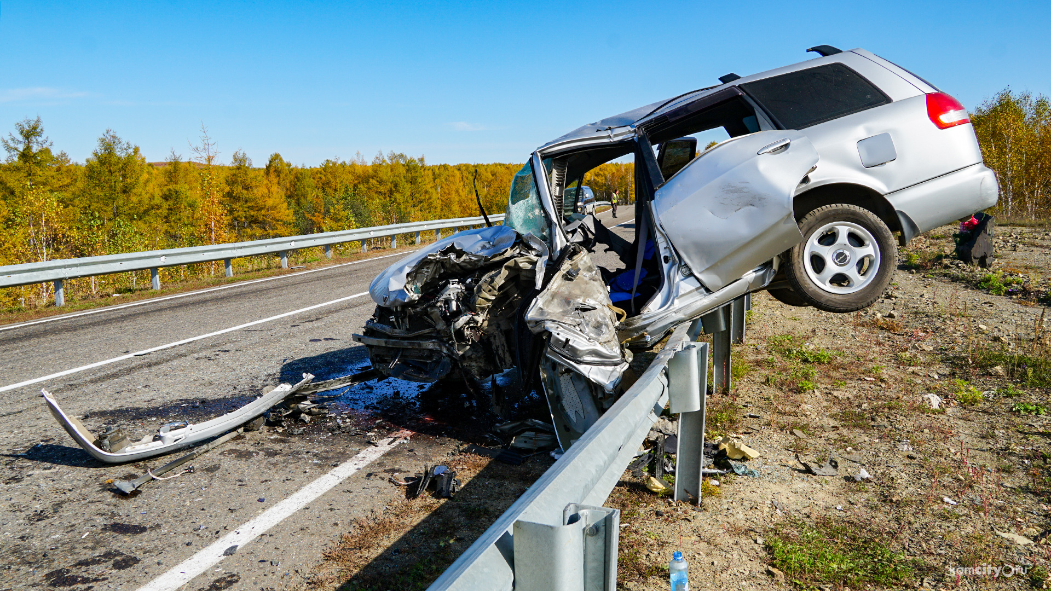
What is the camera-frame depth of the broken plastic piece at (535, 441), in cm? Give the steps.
Edge pixels: (513, 439), (558, 444)
True span parallel to the image plane ≈ 32.0 cm
Span in pixels = sqrt((558 - 513)^2 + (444 - 439)^2) = 45 px
Focal length ≈ 570 px
Depth = focal length * true span / span in pixels = 570 * 32.0 / 45 = 405.3 cm
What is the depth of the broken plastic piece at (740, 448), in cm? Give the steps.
Edge pixels: (723, 438), (754, 458)
True span parallel to the image plane ≈ 23.1 cm
Span in pixels = sqrt((754 - 723)^2 + (458 - 438)^2) = 37 px
Depth = focal length * true span / span in pixels = 570 * 23.1 / 37 = 355.9 cm
